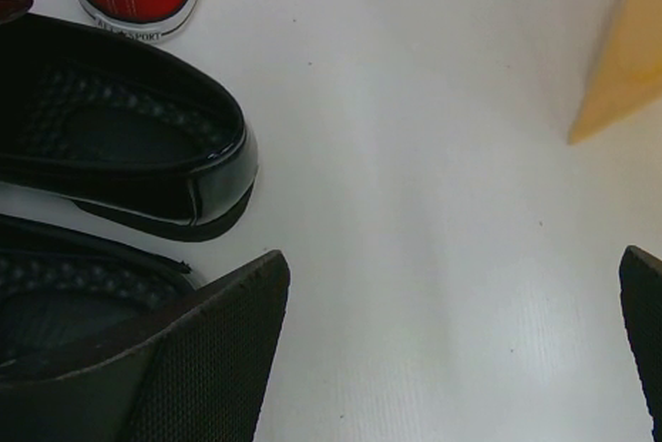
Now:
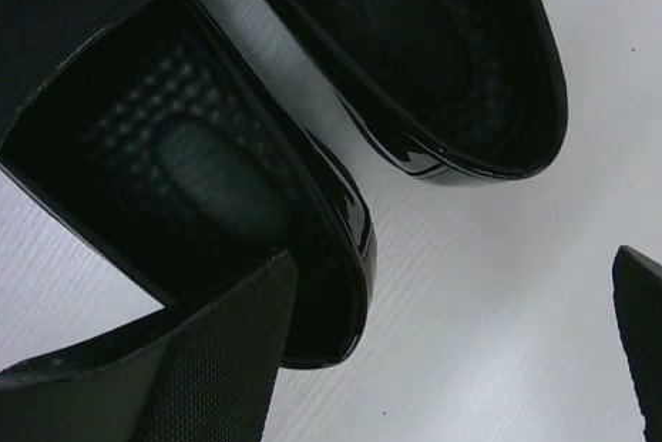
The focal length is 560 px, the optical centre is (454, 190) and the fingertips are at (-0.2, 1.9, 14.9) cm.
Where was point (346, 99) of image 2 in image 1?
[108, 201]
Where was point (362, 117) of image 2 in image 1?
[133, 208]
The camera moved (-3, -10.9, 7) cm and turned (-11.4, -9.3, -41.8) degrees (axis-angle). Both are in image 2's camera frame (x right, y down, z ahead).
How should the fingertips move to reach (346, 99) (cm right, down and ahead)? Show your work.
Same point in image 1: (108, 201)
Lens distortion: small
Without the rotation = (108, 201) rotated by (11.4, 9.3, 41.8) degrees = (317, -98)
Parallax in y = -98 - 99 = -197 px
Pixels from centre = -98 - 190 = -288 px
Depth = (focal length * move down - pixels from centre * move ahead) / parallax = (560 * (-10.9) - (-288) * 7) / (-197) = (-6104 - (-2016)) / (-197) = -4088 / (-197) = 20.8 cm
Right of the camera = (x - centre x) * depth / focal length = (346 - 454) * 20.8 / 560 = -4.0 cm
Down from the camera = (y - centre y) * depth / focal length = (99 - 190) * 20.8 / 560 = -3.4 cm
Offset = (right, down, depth) - fingertips = (-4.0, -3.4, 20.8) - (-0.2, 1.9, 14.9) = (-3.8, -5.3, 5.9) cm
Between the fingers? no
